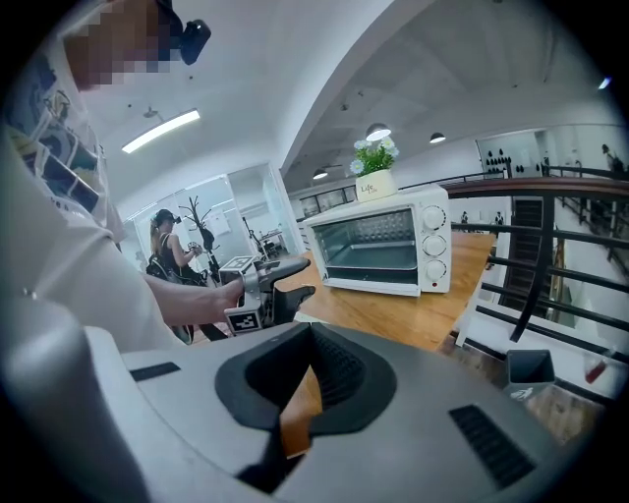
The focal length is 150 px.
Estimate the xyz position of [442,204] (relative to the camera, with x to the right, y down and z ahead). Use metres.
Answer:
(0.264, -0.091, 0.238)

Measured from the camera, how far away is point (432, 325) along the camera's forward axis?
9.99 inches

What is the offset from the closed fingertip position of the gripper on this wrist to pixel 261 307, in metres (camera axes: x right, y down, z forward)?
(-0.075, 0.038, 0.112)

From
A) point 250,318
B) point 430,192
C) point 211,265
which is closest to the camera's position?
point 250,318

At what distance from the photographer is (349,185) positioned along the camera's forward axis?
5.547 metres

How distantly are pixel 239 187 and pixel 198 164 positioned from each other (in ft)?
3.592

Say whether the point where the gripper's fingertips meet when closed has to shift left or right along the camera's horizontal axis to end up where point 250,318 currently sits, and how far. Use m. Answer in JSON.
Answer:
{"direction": "left", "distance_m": 0.092}

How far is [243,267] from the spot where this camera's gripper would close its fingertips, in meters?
0.204

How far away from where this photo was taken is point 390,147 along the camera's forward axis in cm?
31.6

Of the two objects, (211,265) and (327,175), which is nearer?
(211,265)

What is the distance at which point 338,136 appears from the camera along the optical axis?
3408 mm

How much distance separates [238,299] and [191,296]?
0.268 ft

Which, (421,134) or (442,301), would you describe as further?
(421,134)

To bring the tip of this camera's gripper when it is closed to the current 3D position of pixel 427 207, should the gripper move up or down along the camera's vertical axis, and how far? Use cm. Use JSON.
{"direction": "up", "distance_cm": 14.1}

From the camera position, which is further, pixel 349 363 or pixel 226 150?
pixel 226 150

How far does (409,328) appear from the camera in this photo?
277 millimetres

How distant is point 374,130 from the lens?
2193 mm

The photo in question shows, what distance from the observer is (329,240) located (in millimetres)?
579

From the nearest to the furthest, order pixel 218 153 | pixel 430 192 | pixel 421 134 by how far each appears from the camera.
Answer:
pixel 430 192 → pixel 218 153 → pixel 421 134

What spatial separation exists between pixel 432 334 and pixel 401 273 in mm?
180

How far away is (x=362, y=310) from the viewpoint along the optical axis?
0.387 m

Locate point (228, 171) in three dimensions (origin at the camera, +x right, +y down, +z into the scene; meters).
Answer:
(-1.649, -1.519, 2.445)

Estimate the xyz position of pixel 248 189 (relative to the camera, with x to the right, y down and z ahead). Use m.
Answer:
(-1.589, -1.474, 3.285)

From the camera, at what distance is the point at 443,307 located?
28.2cm

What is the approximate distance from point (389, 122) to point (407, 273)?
4.602 m

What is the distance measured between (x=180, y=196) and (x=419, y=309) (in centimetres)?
355.6

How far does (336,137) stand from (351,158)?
4.746 ft
